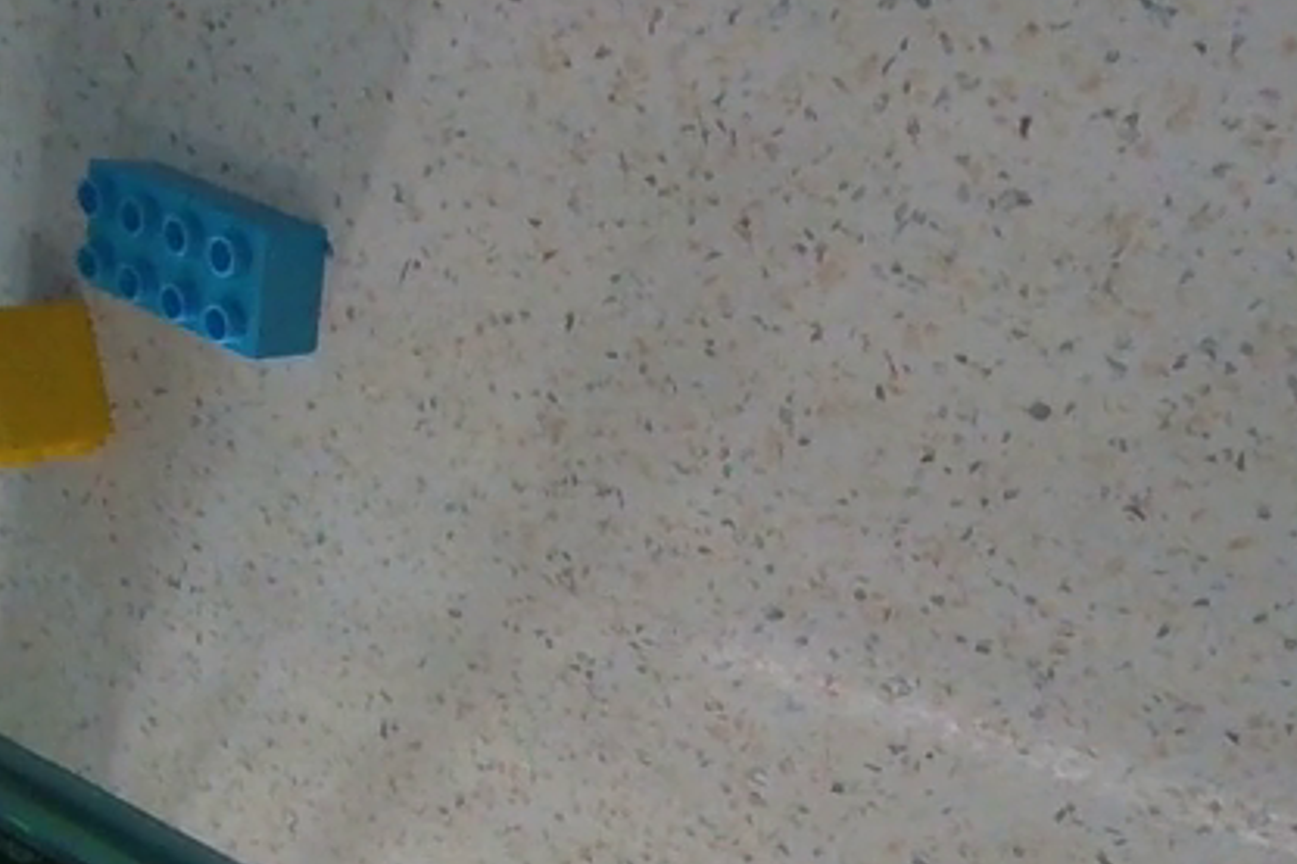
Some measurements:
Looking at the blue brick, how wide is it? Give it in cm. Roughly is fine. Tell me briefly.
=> The blue brick: about 3 centimeters.
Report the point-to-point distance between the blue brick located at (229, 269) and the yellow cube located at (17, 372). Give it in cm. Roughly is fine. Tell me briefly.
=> Estimated: 9 centimeters.
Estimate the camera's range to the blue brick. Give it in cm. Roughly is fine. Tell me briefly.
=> 28 centimeters, roughly.
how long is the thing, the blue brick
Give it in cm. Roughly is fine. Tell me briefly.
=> Somewhere around 7 centimeters.
